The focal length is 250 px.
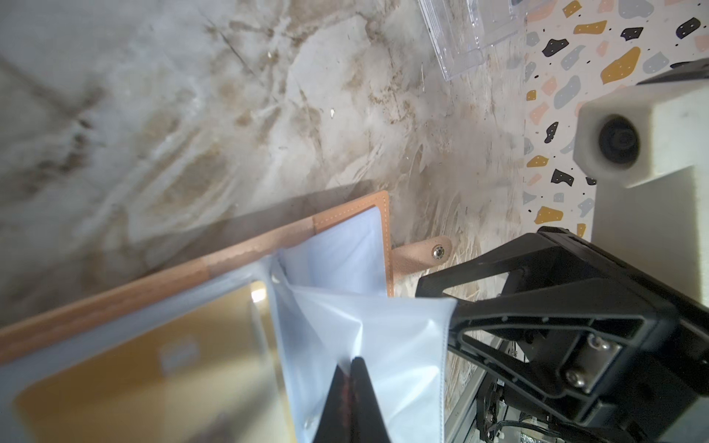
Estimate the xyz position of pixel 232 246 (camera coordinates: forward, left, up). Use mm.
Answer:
(88, 41, -5)

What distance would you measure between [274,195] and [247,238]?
1.9 cm

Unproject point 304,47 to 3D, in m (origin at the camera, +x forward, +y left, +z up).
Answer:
(0.108, 0.020, 0.074)

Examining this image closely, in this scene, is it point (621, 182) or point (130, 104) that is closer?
point (130, 104)

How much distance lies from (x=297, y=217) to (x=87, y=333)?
0.230 ft

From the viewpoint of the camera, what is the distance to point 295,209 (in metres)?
0.11

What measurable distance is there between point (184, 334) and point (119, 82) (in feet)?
0.22

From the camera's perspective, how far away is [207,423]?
0.08m

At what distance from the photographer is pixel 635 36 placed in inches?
18.41

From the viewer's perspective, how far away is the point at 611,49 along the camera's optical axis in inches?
19.23

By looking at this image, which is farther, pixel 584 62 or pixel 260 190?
pixel 584 62

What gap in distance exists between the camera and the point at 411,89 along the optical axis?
0.18m

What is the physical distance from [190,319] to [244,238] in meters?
0.03

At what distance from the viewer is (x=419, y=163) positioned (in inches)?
7.51

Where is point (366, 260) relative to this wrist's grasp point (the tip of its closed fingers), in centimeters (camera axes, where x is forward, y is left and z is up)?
(4.1, -0.9, 3.5)

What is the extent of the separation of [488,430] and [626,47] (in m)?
0.69

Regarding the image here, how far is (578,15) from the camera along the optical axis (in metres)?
0.51

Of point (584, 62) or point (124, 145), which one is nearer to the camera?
point (124, 145)

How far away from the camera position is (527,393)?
119mm

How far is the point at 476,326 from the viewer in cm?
11.7

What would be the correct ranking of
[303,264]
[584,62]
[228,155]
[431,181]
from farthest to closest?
[584,62] → [431,181] → [303,264] → [228,155]

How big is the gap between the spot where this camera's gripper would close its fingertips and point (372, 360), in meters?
0.01

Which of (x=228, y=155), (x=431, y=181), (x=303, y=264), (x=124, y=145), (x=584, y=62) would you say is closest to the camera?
(x=124, y=145)

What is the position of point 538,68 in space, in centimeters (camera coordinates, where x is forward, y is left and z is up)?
(55.6, -42.2, 33.9)

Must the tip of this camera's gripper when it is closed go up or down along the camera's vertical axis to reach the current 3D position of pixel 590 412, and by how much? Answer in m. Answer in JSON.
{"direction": "down", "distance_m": 0.024}

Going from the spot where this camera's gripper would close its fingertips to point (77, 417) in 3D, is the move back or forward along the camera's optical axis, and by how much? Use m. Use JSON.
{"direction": "back", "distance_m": 0.035}

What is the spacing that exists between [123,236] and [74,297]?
17 mm
